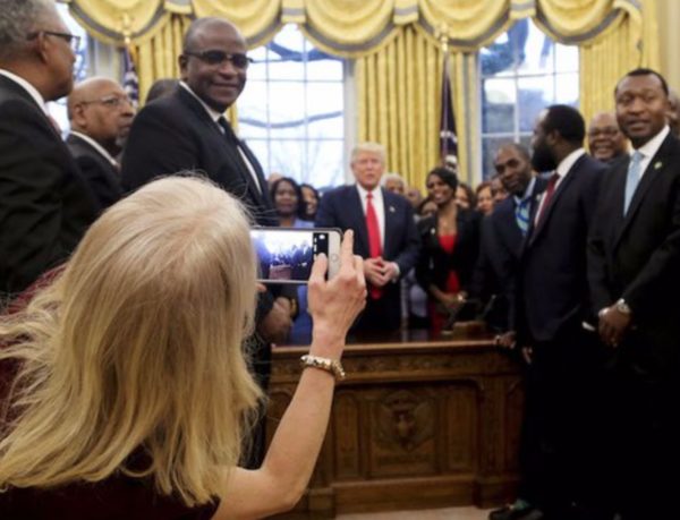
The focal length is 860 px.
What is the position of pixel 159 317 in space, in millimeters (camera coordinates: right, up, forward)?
(-215, -69, 1018)

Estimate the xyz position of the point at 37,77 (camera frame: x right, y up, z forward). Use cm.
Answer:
(-73, 44, 206)

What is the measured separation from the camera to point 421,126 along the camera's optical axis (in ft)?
26.4

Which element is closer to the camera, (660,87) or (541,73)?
(660,87)

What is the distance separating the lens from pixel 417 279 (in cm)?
514

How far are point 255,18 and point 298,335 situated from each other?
399 cm

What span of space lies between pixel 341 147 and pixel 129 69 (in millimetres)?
2167

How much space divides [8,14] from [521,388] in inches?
113

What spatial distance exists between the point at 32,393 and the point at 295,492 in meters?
0.38

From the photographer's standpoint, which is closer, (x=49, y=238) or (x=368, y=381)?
(x=49, y=238)

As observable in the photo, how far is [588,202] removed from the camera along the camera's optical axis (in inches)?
141

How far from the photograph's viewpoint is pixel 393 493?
402cm

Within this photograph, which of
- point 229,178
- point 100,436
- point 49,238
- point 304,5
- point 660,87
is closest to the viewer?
point 100,436

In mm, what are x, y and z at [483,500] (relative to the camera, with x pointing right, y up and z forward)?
(669, -1121, 4000)

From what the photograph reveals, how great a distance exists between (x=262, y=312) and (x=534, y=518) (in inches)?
79.5

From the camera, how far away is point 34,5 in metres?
2.04

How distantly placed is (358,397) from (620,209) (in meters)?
1.48

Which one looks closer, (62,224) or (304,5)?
(62,224)

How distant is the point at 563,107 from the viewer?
12.3 feet

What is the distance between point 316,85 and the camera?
27.5 ft

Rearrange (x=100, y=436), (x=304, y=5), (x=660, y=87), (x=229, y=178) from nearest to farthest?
(x=100, y=436), (x=229, y=178), (x=660, y=87), (x=304, y=5)

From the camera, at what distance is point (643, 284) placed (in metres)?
3.13

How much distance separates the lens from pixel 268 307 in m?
2.28
